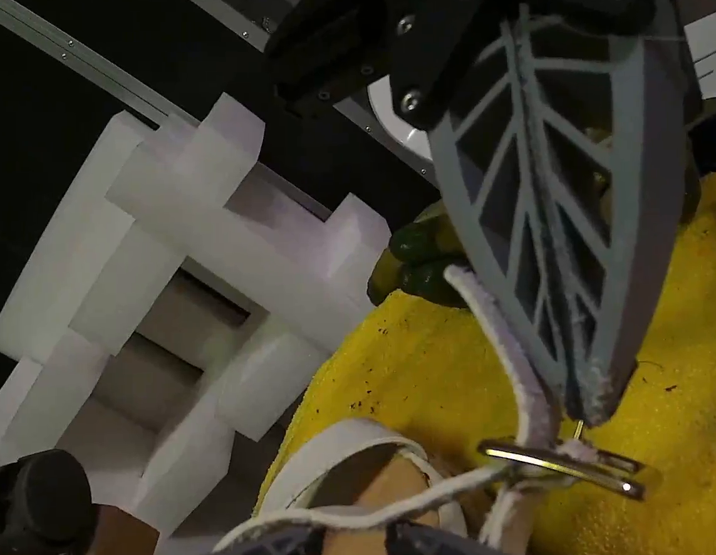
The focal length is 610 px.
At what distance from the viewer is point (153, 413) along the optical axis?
4.024 feet

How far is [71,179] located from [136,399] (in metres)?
0.448

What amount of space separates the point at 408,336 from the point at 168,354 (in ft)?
3.396

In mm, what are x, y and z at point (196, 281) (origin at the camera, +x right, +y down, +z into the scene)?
(-309, 1, 1172)

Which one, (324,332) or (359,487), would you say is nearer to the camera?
(359,487)

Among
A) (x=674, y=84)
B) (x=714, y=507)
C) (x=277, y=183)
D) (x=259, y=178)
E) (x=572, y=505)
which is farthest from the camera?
(x=277, y=183)

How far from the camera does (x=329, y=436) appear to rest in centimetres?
22.5

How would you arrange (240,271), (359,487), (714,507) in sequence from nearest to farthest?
(714,507) → (359,487) → (240,271)

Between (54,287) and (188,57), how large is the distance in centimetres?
46.6

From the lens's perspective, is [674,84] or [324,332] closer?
[674,84]

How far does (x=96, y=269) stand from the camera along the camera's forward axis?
3.450 feet

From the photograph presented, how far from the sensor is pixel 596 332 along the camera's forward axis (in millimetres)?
99

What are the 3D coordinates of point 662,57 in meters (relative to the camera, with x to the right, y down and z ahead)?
(0.052, -0.038, 0.103)

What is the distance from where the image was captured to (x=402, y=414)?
10.49 inches

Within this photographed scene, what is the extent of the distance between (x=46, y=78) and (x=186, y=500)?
0.769 m

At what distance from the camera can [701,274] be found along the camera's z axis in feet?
0.684

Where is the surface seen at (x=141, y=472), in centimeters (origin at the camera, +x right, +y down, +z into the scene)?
(-42.3, 36.9, 113.3)

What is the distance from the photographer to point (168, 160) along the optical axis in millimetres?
821

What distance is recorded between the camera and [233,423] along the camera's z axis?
992 mm

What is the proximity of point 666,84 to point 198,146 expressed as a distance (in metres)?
0.792

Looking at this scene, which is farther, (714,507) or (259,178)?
(259,178)

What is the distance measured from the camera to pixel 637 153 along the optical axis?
0.100 meters

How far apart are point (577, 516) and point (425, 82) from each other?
0.408 ft
